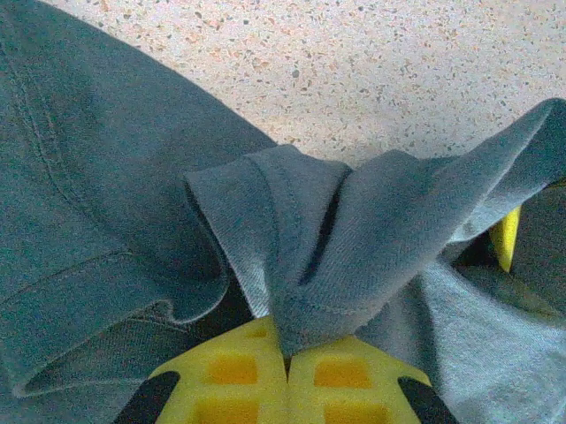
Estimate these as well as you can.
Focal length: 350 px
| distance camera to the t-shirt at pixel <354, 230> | 10.2 centimeters |
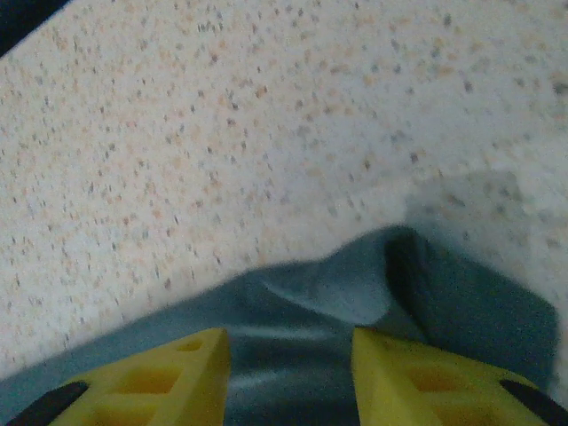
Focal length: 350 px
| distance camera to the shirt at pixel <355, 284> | 9.2 centimeters |
